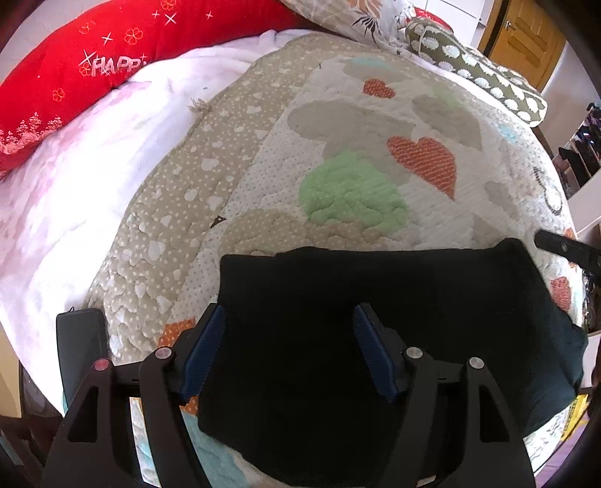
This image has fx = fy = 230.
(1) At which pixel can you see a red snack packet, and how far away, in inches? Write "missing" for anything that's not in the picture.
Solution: missing
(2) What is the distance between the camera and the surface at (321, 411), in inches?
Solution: roughly 4.7 in
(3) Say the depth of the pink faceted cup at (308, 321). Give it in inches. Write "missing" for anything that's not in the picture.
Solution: missing
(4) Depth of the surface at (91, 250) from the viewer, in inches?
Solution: roughly 6.9 in
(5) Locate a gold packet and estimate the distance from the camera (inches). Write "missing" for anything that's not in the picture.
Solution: missing
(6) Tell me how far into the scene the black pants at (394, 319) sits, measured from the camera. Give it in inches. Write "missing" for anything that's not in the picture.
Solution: roughly 5.5 in
